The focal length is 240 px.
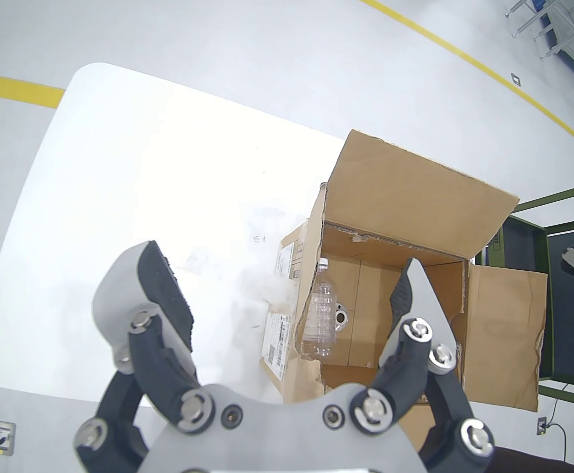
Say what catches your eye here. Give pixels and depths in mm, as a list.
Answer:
- bottle (320, 314): 420 mm

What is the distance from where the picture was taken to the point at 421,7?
6.047 feet

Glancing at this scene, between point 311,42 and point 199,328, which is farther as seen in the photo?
point 311,42

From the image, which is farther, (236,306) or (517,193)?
(517,193)

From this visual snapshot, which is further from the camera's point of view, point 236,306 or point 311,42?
point 311,42

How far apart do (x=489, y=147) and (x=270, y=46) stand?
1.698 meters

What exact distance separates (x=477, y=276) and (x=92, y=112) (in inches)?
29.48

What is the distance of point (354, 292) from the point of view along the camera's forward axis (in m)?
0.501

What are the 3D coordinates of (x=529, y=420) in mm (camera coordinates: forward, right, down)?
(1336, 1592, 1201)

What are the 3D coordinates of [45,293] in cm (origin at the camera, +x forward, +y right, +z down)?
(34.9, -38.2, 8.9)

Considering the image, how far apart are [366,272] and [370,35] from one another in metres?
1.809

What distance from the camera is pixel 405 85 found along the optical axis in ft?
5.204

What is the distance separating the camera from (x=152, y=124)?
45.5 cm

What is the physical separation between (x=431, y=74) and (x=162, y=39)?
1.745m

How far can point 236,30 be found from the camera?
4.196 feet

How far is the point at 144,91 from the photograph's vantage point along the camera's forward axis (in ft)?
1.522

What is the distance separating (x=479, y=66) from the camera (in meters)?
1.932

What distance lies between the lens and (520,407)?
33.1cm
